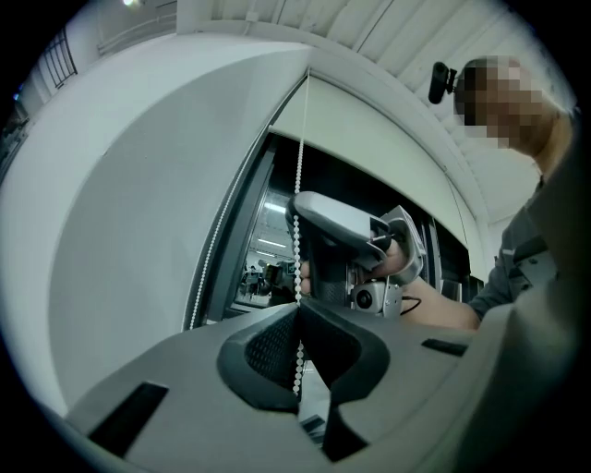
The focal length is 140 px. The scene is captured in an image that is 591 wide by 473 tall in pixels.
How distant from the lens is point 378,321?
6.3cm

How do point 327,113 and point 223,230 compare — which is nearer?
point 223,230

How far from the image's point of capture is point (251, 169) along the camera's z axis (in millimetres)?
341

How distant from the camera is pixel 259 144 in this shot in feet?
1.15

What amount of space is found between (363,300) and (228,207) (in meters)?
0.30

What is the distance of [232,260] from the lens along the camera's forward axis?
279 millimetres

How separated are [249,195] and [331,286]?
294 mm

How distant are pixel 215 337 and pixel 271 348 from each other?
35mm

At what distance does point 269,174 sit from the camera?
376 mm

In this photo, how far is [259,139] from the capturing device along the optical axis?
34.6cm

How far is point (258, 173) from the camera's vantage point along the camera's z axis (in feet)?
1.19

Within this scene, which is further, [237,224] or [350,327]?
[237,224]

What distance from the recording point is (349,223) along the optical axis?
117 mm

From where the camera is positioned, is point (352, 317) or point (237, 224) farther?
point (237, 224)

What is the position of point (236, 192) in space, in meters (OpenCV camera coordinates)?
(-0.137, -0.098, 0.302)

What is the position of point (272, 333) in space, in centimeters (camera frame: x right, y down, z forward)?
(-1.3, 5.7, 7.0)

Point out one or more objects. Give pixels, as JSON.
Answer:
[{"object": "hanging bead chain", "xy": [300, 156]}, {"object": "white roller blind", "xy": [369, 128]}]

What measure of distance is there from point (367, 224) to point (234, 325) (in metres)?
0.13
